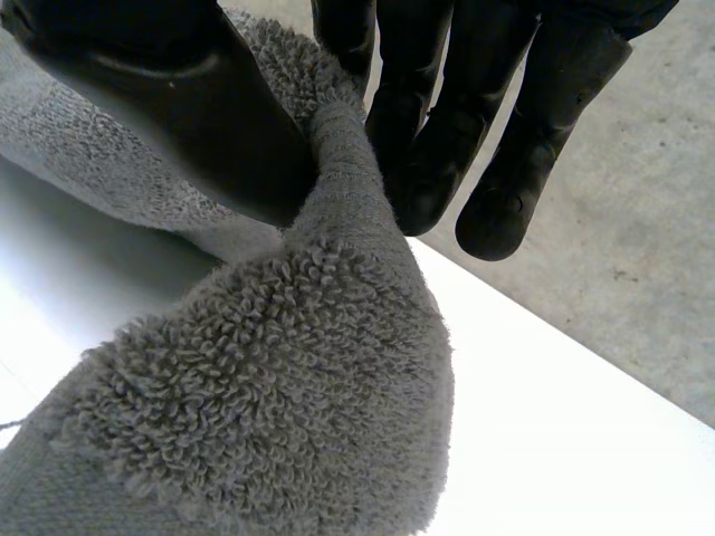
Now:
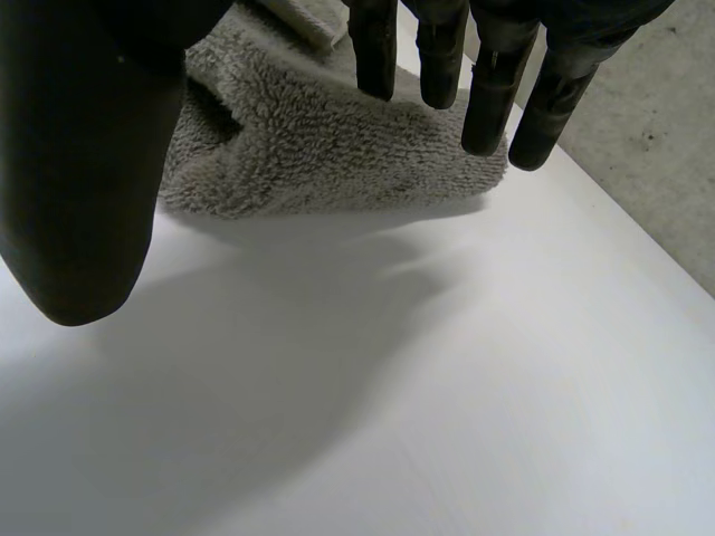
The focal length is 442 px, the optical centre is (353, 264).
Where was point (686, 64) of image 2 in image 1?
[480, 154]
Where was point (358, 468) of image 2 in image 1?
out of view
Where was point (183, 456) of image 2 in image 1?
out of view
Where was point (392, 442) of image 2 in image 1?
out of view
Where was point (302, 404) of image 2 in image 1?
out of view
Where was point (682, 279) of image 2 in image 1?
[534, 325]
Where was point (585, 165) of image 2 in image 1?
[434, 245]
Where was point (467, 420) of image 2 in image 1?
out of view
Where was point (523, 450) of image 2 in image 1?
out of view
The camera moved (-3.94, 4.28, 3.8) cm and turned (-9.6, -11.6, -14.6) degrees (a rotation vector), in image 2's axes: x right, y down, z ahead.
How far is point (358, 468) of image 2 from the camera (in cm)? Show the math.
Match in image 1: out of view, so can't triangulate
Estimated depth ≈ 19.7 cm
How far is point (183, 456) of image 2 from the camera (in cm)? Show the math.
Match in image 1: out of view, so can't triangulate
Estimated depth ≈ 16.9 cm
